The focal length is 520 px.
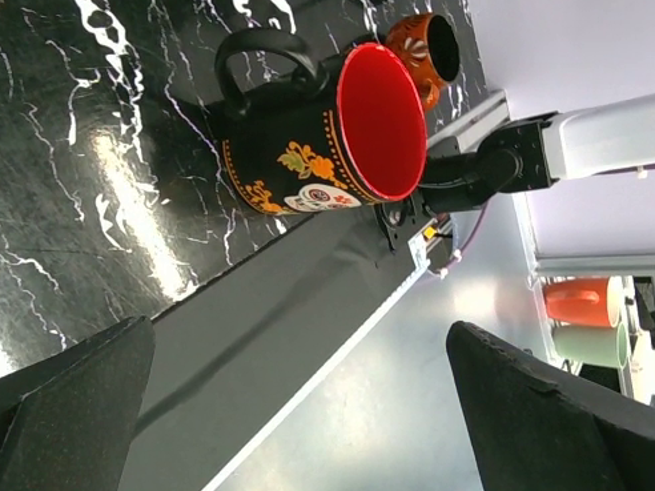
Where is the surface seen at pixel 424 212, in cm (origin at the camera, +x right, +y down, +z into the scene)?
(10.6, -3.6, 57.9)

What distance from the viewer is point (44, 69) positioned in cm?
28.8

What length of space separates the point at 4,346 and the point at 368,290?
32.2 cm

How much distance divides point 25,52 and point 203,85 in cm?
12.0

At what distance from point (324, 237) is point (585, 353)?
2.123 ft

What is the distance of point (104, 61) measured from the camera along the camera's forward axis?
0.316 m

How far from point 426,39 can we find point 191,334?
400 millimetres

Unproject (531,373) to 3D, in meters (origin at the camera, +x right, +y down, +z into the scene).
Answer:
(0.039, 0.024, 0.099)

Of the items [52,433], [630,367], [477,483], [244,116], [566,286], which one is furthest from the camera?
[630,367]

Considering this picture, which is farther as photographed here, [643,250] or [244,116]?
[643,250]

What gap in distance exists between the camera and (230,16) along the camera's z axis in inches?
15.64

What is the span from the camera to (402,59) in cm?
52.4

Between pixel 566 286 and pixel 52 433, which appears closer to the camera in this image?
pixel 52 433

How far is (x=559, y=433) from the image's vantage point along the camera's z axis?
8.5 cm

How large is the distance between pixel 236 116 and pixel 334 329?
20.7 centimetres

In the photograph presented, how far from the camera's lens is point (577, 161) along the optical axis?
46.1 cm

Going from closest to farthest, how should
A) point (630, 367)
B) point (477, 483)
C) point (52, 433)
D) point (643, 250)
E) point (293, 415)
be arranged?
1. point (52, 433)
2. point (293, 415)
3. point (477, 483)
4. point (643, 250)
5. point (630, 367)

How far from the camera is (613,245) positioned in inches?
32.19

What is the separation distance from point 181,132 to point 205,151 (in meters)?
0.023

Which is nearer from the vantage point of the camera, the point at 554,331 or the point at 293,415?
the point at 293,415

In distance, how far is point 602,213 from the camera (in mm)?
805

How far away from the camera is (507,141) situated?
0.491 metres

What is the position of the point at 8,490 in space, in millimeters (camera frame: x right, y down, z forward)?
(-48, 37, 74)
